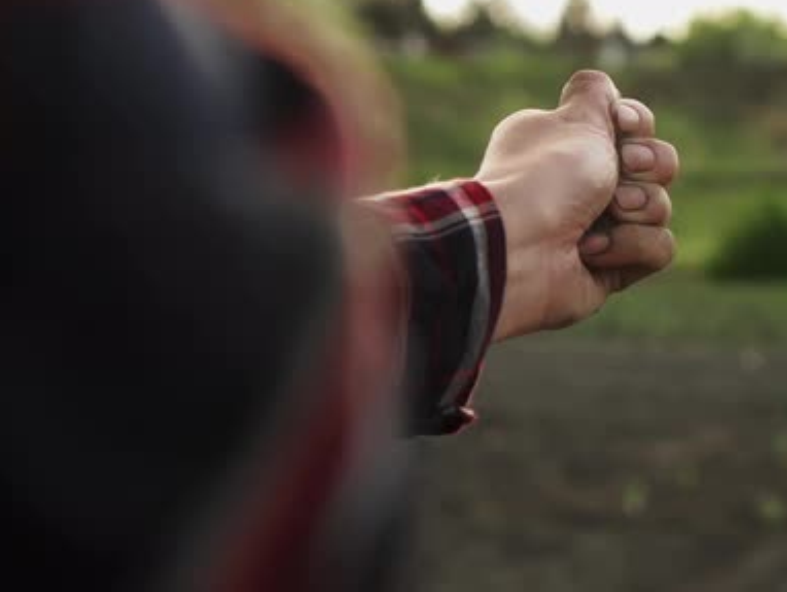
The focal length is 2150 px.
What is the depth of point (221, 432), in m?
0.768
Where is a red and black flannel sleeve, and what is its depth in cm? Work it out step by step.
Position in the image: (446, 296)
Edges: (441, 434), (448, 182)
Apparent size = sqrt((448 - 441)^2 + (434 - 182)^2) = 252 px
Physical size: about 11.5 cm
Distance from the camera = focal length * physical size / apparent size = 2150 * 11.5 / 252 = 98.1 cm
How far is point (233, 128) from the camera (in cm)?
77.1
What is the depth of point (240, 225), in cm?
76.5
